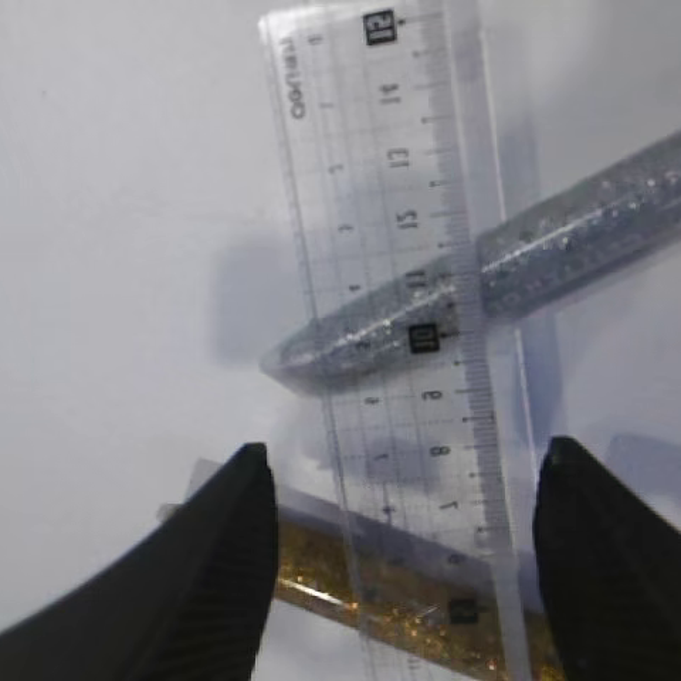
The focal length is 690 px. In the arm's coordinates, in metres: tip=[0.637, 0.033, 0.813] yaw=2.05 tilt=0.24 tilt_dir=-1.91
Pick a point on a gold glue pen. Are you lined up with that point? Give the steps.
Gold glue pen: pixel (356, 585)
Where the gripper would land: (411, 431)
Gap right in the picture ≈ -0.008 m
Gap up in the picture ≈ -0.027 m
Picture right, in the arm's axes = (cos(yaw), sin(yaw)) = (cos(2.05), sin(2.05)) = (-0.461, 0.887)
Picture up, in the arm's axes = (-sin(yaw), cos(yaw)) = (-0.887, -0.461)
Move = gap right * picture right + gap up * picture up = -0.008 * (-0.461, 0.887) + (-0.027) * (-0.887, -0.461) = (0.028, 0.005) m
Goal = tip + move = (0.637, 0.033) + (0.028, 0.005) = (0.665, 0.038) m
Length of the move = sqrt(0.028^2 + 0.005^2) = 0.028 m
Lined up (within 0.02 m)? 0.028 >= 0.02, so no
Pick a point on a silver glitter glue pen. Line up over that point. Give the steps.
Silver glitter glue pen: pixel (619, 206)
Where the gripper would land: (411, 431)
Gap right in the picture ≈ 0.034 m
Gap up in the picture ≈ 0.044 m
Picture right, in the arm's axes = (cos(yaw), sin(yaw)) = (cos(2.05), sin(2.05)) = (-0.461, 0.887)
Picture up, in the arm's axes = (-sin(yaw), cos(yaw)) = (-0.887, -0.461)
Move = gap right * picture right + gap up * picture up = 0.034 * (-0.461, 0.887) + 0.044 * (-0.887, -0.461) = (-0.055, 0.010) m
Goal = tip + move = (0.637, 0.033) + (-0.055, 0.010) = (0.582, 0.043) m
Length of the move = sqrt((-0.055)^2 + 0.010^2) = 0.056 m
Lined up already (within 0.02 m)? 0.056 >= 0.02, so no
